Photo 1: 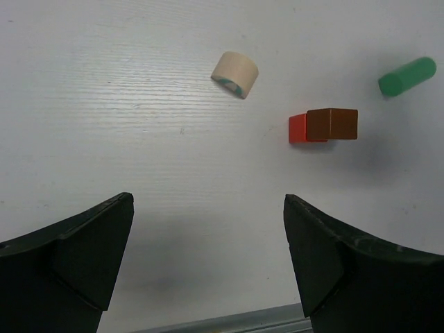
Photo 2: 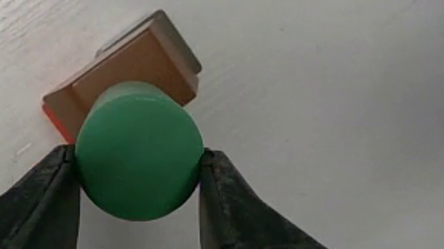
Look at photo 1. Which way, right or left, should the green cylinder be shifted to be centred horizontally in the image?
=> Left.
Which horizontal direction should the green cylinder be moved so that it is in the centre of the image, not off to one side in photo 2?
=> Right.
